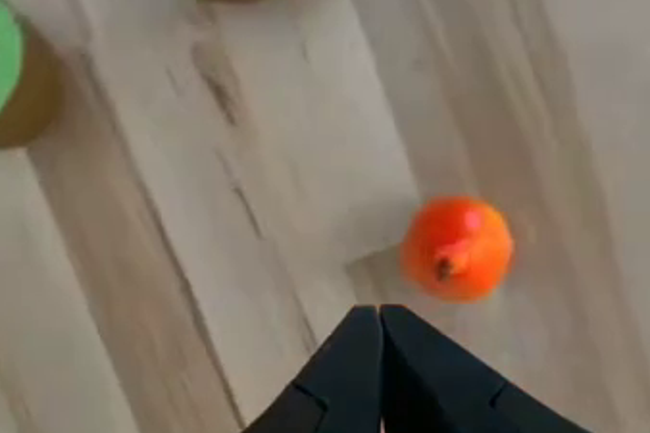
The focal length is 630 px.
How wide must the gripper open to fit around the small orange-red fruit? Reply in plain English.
It measures about 3.2cm.

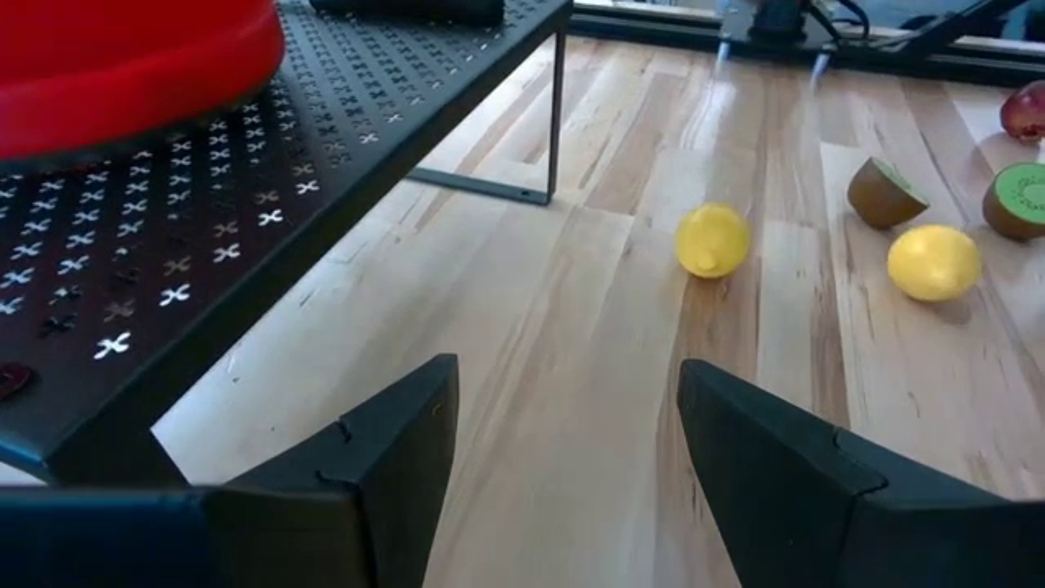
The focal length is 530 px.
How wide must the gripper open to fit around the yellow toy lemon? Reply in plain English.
It measures about 4.2cm.

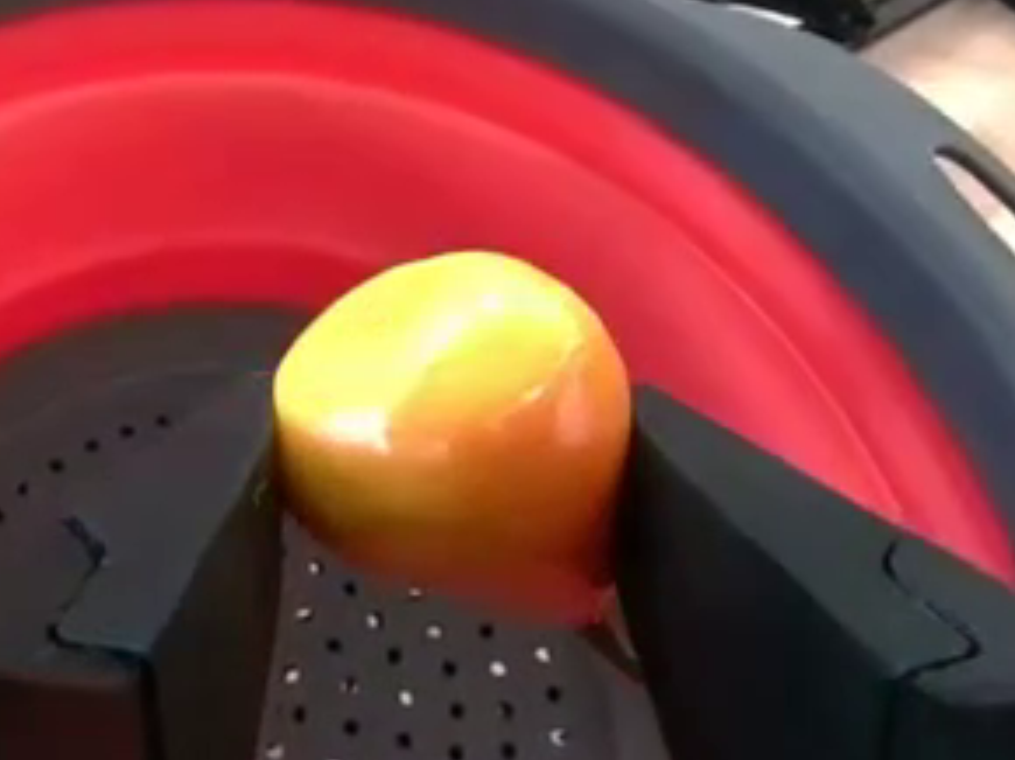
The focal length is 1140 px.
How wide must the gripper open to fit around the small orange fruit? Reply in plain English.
It measures about 2.9cm.

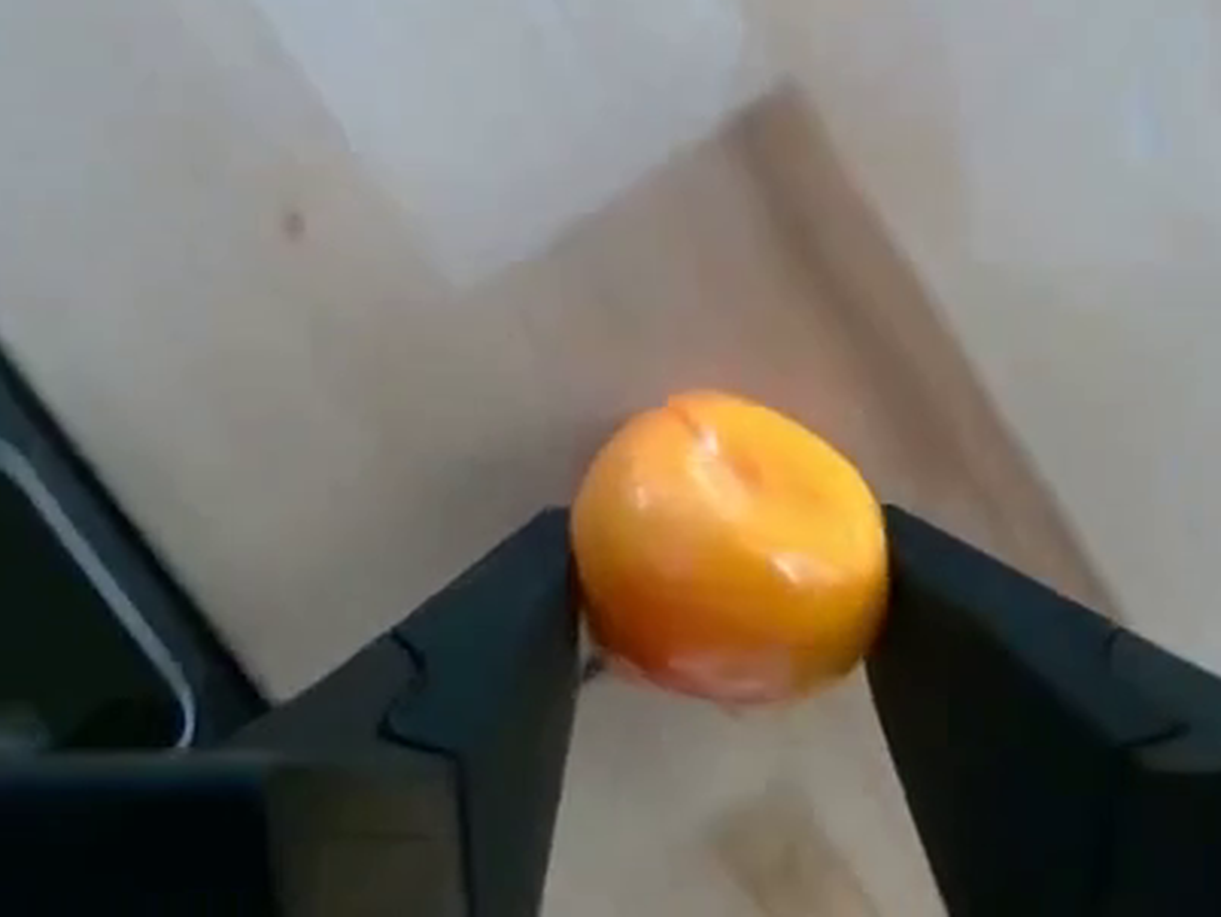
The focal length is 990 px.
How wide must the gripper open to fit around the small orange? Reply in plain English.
It measures about 2.8cm.

